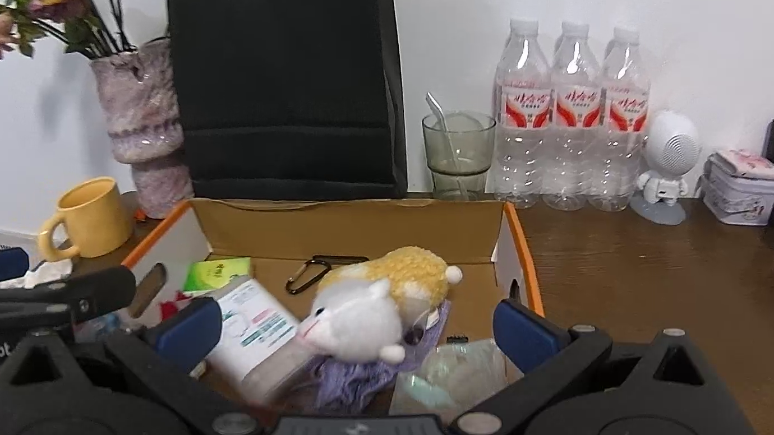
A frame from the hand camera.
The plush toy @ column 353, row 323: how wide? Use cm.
5.9 cm
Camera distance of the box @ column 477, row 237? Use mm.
389 mm
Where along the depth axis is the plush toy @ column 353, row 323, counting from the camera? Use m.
0.235 m
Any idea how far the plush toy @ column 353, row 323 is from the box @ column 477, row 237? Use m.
0.197 m
